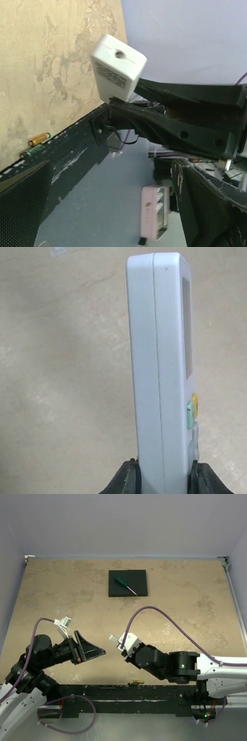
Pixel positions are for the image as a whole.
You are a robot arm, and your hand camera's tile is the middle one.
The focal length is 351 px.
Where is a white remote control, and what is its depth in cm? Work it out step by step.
Position in the image: (163, 362)
Edges: (136, 421), (194, 419)
Apparent span = √((194 - 136)² + (421 - 419)²) = 58 px
True span ≈ 2.2 cm
Distance = focal length · true span / apparent span = 351 · 2.2 / 58 = 13.3 cm
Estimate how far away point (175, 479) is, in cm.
13.2
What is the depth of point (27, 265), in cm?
34.8
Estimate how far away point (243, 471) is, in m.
0.35
